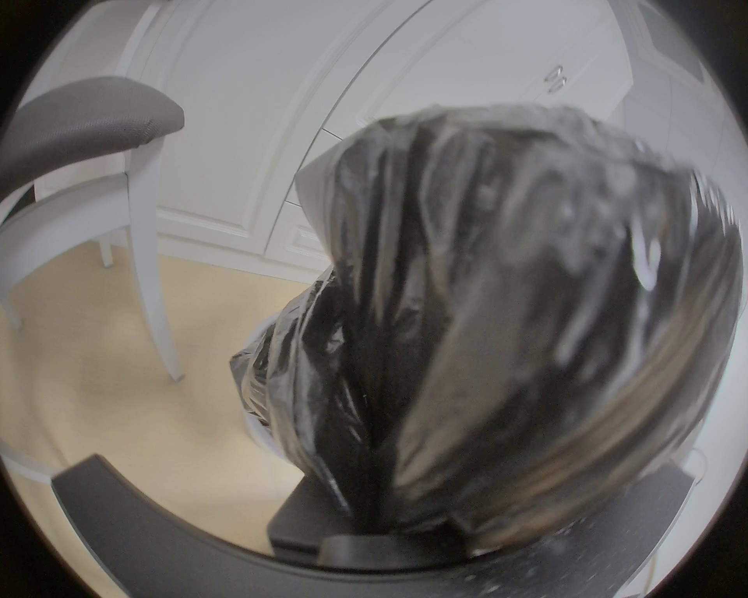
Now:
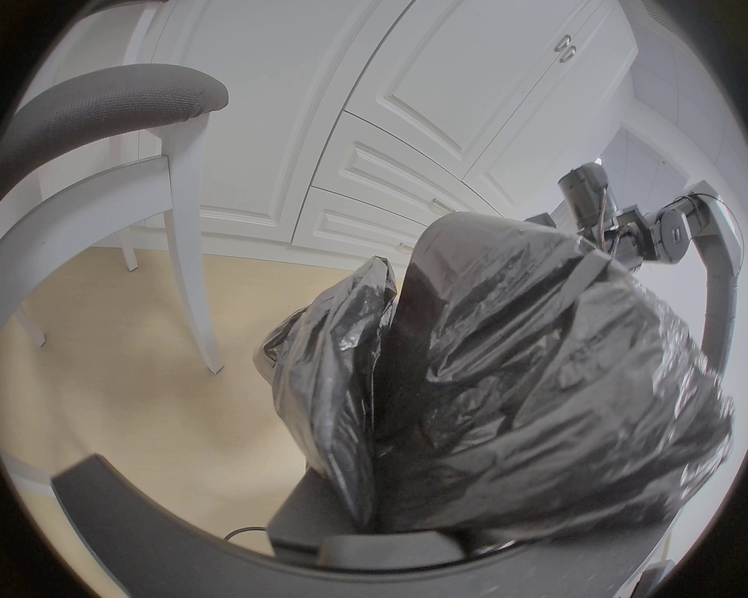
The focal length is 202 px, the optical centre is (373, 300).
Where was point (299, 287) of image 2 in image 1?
[268, 300]
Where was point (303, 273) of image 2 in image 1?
[274, 286]
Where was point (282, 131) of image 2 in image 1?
[261, 145]
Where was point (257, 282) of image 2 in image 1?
[226, 292]
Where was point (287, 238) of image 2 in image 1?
[260, 250]
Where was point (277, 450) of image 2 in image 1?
[229, 463]
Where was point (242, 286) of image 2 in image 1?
[211, 295]
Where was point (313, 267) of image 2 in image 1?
[285, 281]
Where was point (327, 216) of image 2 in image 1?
[301, 232]
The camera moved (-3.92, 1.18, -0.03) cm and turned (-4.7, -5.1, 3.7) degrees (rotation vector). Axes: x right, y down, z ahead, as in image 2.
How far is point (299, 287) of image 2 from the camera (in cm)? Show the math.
Match in image 1: (268, 300)
Lens distortion: too large to triangulate
Depth by eye ~ 57.3 cm
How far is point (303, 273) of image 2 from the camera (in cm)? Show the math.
Match in image 1: (274, 286)
Lens distortion: small
With the camera's turn undone = (274, 286) rotated by (4.7, 5.1, -3.7) degrees = (294, 276)
Shift in x = 294 - 303 = -9 px, too small to triangulate
Depth by eye ~ 61.5 cm
